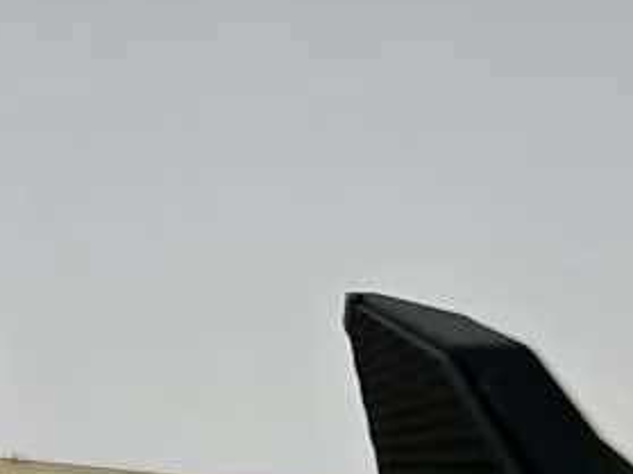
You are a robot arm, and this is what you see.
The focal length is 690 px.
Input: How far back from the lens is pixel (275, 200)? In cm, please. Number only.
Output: 71.2
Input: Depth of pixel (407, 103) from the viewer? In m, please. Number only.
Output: 0.725
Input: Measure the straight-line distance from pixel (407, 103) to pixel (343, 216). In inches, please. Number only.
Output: 5.0
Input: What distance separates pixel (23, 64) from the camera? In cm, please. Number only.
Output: 67.7
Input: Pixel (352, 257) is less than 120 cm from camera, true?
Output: Yes.
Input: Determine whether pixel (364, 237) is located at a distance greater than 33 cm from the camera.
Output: Yes.
